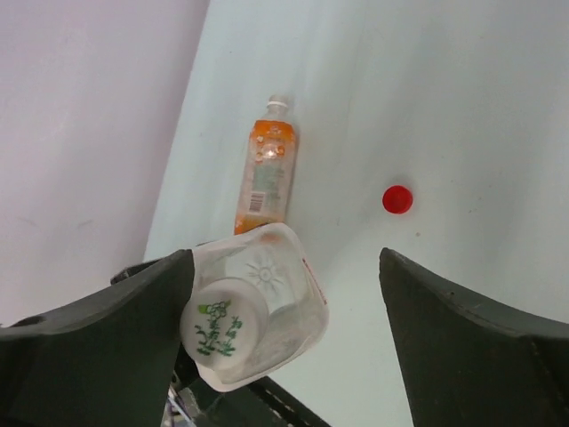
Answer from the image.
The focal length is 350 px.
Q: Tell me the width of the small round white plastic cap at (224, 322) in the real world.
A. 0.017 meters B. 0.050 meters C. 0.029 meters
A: C
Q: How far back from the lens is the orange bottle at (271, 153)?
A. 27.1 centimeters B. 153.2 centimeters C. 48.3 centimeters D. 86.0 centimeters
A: C
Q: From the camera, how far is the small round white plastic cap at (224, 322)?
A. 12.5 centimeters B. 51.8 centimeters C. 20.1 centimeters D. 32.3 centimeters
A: A
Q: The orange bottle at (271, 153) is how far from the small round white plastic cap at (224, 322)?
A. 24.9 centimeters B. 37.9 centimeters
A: B
